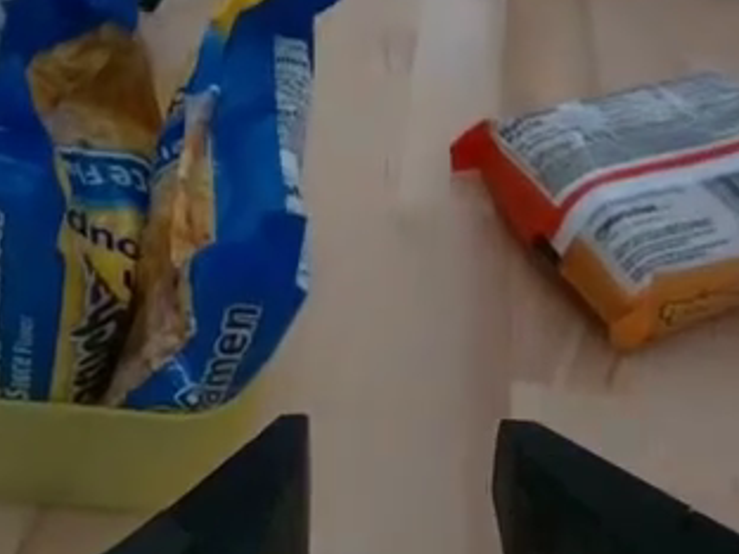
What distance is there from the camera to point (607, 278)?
0.857ft

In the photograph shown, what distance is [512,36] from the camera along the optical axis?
405 mm

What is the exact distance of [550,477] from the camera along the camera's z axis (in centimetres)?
8.3

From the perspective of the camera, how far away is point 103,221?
0.580 ft

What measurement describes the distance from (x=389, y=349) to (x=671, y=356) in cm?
10.1

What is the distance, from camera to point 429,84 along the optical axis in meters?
0.37

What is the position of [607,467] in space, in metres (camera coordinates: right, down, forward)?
(0.027, 0.022, 0.087)

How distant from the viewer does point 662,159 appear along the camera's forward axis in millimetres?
290

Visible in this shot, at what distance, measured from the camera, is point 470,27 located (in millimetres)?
406

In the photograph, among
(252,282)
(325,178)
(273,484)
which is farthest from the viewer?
(325,178)

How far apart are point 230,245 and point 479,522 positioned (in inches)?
4.97

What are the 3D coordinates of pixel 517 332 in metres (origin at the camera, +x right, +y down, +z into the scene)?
(0.052, 0.020, 0.274)

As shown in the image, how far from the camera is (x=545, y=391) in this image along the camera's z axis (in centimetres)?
25.8

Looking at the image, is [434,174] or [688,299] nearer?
[688,299]

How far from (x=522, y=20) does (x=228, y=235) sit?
1.035 ft

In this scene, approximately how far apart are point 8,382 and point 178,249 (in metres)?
0.05

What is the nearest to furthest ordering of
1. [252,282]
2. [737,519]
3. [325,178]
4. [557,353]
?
[252,282]
[737,519]
[557,353]
[325,178]

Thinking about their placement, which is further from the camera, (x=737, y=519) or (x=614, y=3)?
(x=614, y=3)

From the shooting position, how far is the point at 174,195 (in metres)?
0.16

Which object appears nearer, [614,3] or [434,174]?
[434,174]

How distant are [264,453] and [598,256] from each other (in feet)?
0.65

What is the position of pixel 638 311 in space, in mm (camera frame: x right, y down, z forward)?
(89, 12, 256)

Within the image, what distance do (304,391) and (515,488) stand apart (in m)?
0.16
